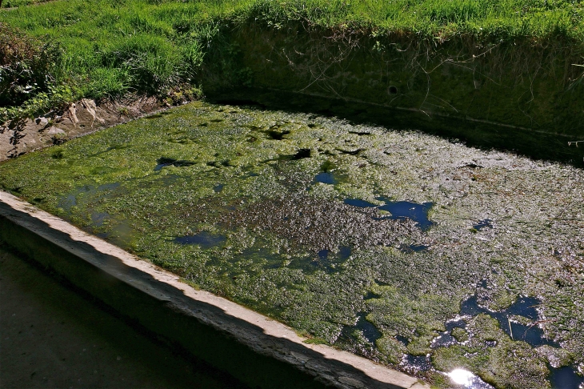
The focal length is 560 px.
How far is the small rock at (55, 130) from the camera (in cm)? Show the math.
Opposite edges: (47, 131), (65, 133)
Physical span ~ 19.5 cm
Span in pixels = sqrt((65 - 47)**2 + (133 - 131)**2) = 18 px
Depth = focal length * physical span / span in pixels = 560 * 19.5 / 18 = 606.7 cm
